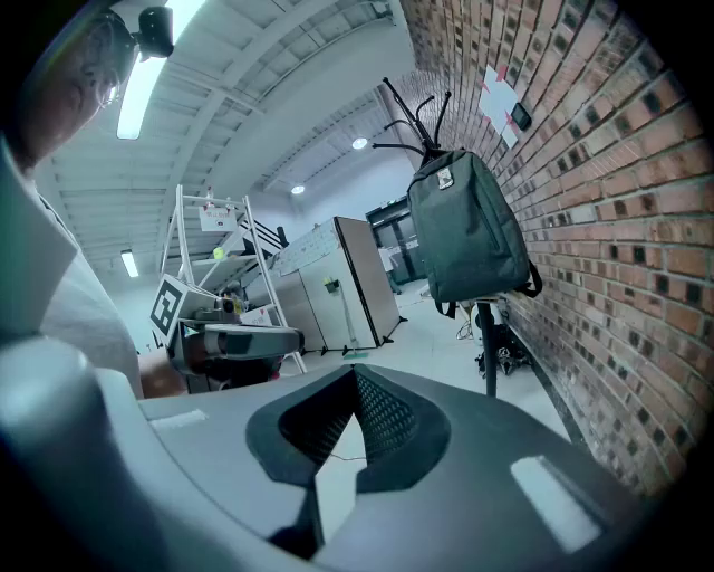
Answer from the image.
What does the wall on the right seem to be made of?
It seems to be made of reddish bricks.
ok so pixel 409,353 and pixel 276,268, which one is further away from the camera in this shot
pixel 276,268
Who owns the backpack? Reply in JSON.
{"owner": null, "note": "can't tell from the photo"}
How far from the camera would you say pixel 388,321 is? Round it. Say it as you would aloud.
two hundred fifty-eight centimetres
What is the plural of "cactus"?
The plural of "cactus" is "cacti" or "cactuses".
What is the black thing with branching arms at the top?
It looks like a coat stand.
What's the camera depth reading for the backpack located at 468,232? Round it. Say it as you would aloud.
thirty-eight centimetres
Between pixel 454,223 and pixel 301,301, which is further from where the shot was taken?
pixel 301,301
